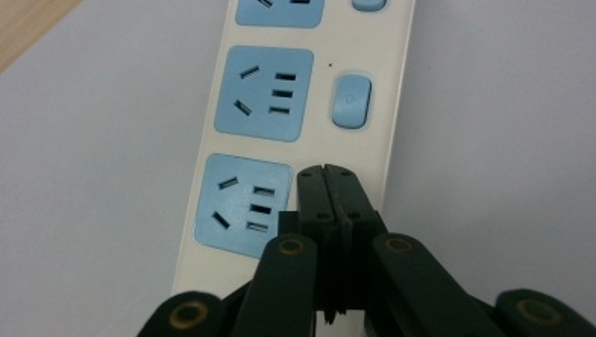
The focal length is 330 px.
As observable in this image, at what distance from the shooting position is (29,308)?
0.17 metres

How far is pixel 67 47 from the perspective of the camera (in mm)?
192

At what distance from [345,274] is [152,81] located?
0.482 ft

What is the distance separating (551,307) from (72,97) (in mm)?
224

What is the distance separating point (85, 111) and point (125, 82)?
0.095 ft

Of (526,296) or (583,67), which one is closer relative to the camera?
(526,296)

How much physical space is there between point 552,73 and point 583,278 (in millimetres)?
75

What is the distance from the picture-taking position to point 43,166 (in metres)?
0.18

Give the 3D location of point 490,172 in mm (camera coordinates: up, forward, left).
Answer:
(-1, 126, -74)

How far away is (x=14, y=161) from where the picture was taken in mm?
191

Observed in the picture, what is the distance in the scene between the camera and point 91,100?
0.595 feet

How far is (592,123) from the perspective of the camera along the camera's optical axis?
0.390 ft

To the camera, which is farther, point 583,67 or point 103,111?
point 103,111

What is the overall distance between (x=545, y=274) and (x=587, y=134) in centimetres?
5.3

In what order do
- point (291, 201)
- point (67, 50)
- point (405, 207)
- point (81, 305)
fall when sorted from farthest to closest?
1. point (67, 50)
2. point (81, 305)
3. point (405, 207)
4. point (291, 201)

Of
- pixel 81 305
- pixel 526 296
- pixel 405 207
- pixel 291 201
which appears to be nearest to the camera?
pixel 526 296

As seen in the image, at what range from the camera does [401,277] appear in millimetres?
62

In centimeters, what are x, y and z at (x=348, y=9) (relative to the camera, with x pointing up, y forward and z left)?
(5.6, 11.6, -1.8)

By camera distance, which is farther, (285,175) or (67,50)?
(67,50)

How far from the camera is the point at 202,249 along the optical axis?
120 mm

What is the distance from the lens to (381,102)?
11.0 centimetres

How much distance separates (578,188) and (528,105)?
35 millimetres

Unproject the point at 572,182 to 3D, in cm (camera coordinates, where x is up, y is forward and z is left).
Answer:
(-0.5, 11.8, -10.0)
